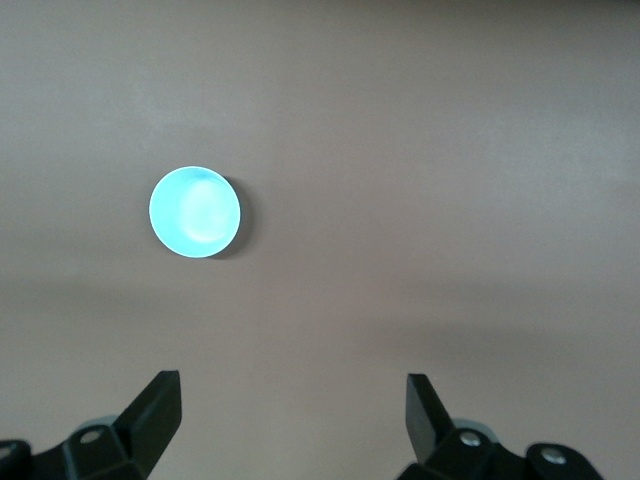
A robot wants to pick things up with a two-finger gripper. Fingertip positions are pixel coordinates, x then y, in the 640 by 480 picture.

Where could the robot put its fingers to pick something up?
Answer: [[190, 160], [196, 187]]

